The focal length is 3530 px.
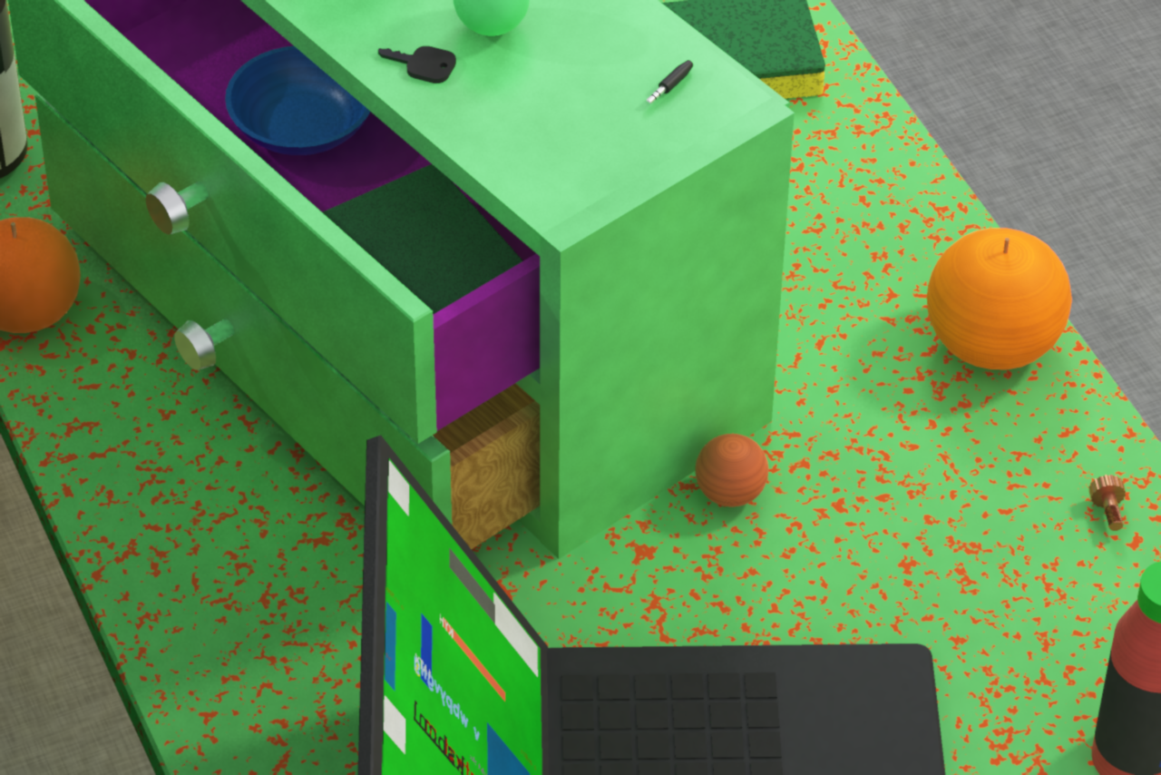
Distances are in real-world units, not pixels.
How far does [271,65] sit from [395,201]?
0.13 meters

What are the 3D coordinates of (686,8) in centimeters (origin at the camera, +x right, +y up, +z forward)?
(6.5, 23.2, 216.4)

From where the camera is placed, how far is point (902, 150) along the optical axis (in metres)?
2.12

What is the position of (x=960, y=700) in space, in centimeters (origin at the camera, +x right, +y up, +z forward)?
(19.8, -16.3, 183.9)

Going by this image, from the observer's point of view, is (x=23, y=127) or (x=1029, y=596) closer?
(x=1029, y=596)

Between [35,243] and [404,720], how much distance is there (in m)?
0.47

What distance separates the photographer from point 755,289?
1873mm

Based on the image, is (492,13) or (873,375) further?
(873,375)

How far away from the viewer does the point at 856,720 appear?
1.81 m

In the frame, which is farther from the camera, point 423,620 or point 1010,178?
point 1010,178

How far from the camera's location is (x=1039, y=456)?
1.95 metres

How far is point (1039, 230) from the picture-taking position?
3.30 m

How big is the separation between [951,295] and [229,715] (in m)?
0.46

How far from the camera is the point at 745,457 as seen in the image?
190.1 cm

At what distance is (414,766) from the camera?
1.63 metres

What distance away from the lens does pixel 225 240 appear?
6.082 ft

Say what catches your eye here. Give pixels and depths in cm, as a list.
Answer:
- bowl [291,104]: 194.7 cm
- key [424,63]: 181.4 cm

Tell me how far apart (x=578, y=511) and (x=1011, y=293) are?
27.2 centimetres
